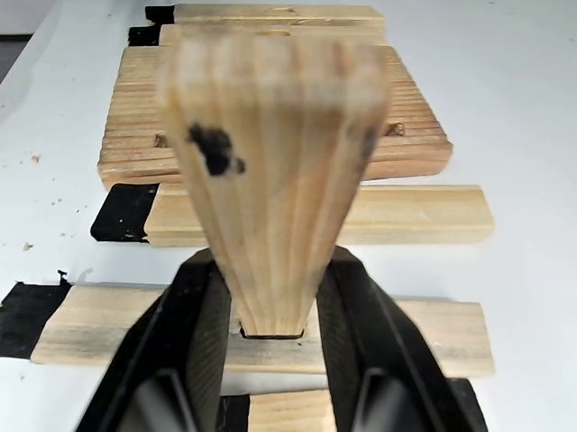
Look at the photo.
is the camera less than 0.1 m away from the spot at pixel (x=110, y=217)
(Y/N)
N.
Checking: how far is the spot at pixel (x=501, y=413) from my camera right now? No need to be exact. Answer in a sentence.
The camera is 0.12 m from the spot at pixel (x=501, y=413).
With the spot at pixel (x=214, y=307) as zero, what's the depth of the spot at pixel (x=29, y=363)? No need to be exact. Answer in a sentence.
The spot at pixel (x=29, y=363) is 0.05 m farther back.
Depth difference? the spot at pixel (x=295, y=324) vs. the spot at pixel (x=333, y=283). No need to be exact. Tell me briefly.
0.03 m behind.
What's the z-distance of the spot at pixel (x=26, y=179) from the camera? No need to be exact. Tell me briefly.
Looks like 0.18 m.
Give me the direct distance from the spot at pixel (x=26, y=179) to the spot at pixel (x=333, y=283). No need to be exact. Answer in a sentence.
I'd say 0.22 m.
